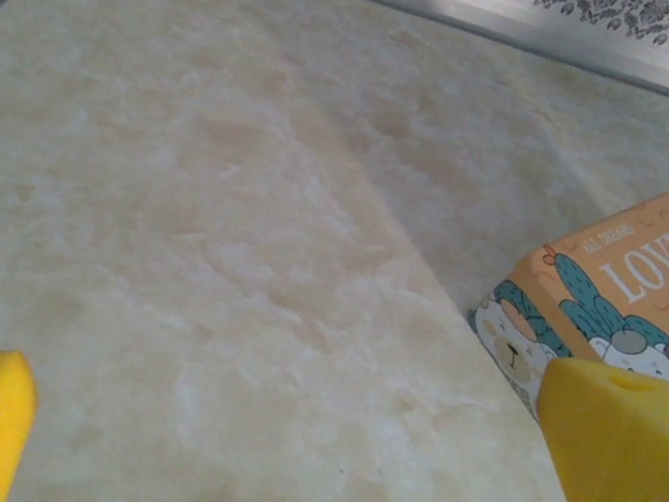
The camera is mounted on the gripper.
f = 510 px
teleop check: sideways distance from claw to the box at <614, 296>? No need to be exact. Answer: 18 cm right
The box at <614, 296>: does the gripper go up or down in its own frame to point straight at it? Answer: Down
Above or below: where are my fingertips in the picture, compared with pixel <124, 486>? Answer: Above
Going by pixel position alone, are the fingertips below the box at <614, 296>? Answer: Yes
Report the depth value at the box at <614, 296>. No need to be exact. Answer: Approx. 28 cm
